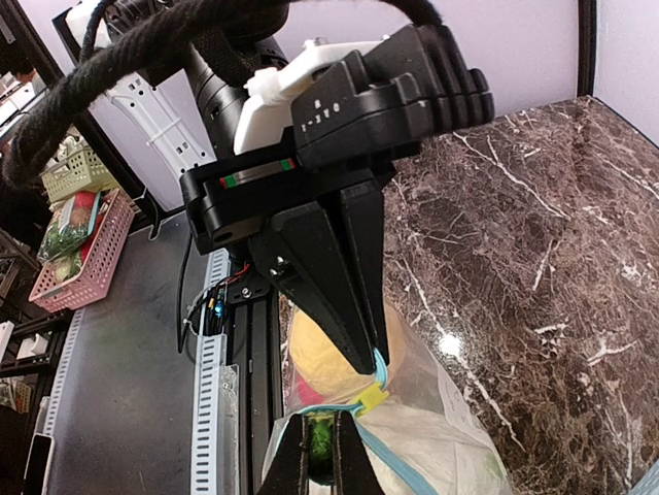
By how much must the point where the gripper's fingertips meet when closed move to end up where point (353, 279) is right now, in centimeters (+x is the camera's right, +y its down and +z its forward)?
(1.3, -3.9, 4.8)

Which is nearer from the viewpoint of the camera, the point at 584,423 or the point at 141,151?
the point at 584,423

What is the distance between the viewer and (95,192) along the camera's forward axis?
2.403 ft

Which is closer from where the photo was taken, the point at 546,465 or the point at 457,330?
the point at 546,465

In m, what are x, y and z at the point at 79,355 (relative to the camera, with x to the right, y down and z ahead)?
(-0.460, 0.204, 0.547)

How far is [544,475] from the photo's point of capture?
237mm

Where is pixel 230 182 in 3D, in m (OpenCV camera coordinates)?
(-0.033, -0.024, 0.126)

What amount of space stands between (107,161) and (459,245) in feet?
2.165

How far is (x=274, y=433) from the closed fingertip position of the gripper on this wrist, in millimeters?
309

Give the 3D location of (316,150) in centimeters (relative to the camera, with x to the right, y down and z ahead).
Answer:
(-0.1, -2.6, 9.0)

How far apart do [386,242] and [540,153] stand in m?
0.312

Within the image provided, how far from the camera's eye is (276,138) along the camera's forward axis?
132 mm

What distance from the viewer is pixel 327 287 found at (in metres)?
0.137

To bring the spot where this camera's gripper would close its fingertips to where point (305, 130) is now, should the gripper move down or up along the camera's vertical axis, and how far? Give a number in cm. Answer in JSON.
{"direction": "up", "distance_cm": 8.4}

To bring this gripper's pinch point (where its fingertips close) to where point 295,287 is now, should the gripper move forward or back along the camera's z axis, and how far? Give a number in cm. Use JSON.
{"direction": "forward", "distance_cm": 7.5}

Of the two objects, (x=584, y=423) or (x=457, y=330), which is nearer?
(x=584, y=423)

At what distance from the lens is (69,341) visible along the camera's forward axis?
22.93 inches

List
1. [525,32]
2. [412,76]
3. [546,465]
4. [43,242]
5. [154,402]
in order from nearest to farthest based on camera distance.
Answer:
1. [412,76]
2. [546,465]
3. [154,402]
4. [525,32]
5. [43,242]

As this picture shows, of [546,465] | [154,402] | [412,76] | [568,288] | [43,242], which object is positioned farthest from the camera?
[43,242]

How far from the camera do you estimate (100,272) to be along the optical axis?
622mm

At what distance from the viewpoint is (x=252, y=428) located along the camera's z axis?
0.369 meters

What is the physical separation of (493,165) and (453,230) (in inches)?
6.16

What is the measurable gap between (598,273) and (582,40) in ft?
1.752

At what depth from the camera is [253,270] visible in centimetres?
52.6

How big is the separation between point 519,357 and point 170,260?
0.589 m

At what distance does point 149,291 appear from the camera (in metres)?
0.590

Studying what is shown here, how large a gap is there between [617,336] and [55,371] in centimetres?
90.9
